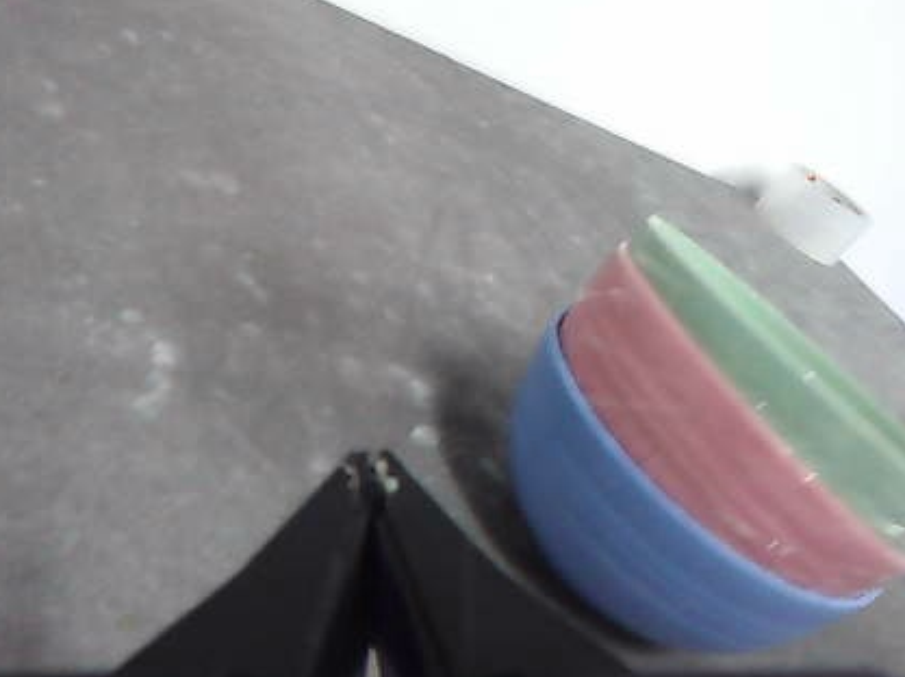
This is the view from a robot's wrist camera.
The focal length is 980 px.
### how should u move the fingers to reach the blue bowl seen at column 621, row 543 (side, height, depth)
Right: 82 millimeters, down: 119 millimeters and forward: 156 millimeters

### How far in front of the tool tip does the green bowl seen at column 862, row 452 sit along the tool axis, ignoring sideways offset?
137 millimeters

### Which direction, left or right, aligns the end effector with the green bowl seen at column 862, row 452?
Right

